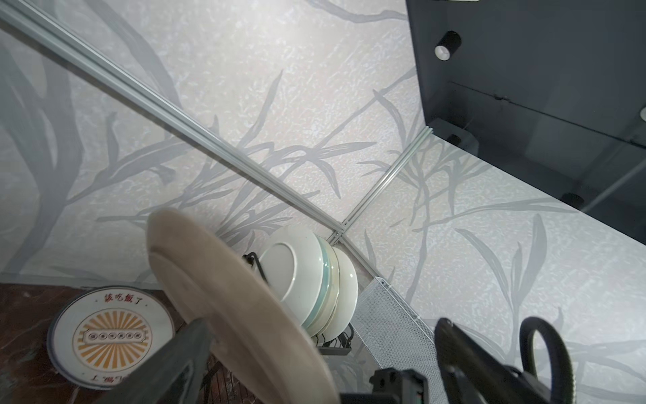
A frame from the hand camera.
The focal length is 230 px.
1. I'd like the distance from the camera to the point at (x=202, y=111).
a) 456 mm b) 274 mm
a)
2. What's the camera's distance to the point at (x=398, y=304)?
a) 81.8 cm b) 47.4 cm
a)
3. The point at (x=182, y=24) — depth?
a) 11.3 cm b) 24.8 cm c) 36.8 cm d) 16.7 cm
c)
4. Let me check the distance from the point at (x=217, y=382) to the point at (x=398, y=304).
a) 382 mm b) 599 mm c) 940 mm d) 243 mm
b)
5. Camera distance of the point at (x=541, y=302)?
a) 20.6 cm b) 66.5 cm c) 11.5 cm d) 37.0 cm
b)
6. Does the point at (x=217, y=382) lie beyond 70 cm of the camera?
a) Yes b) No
b)
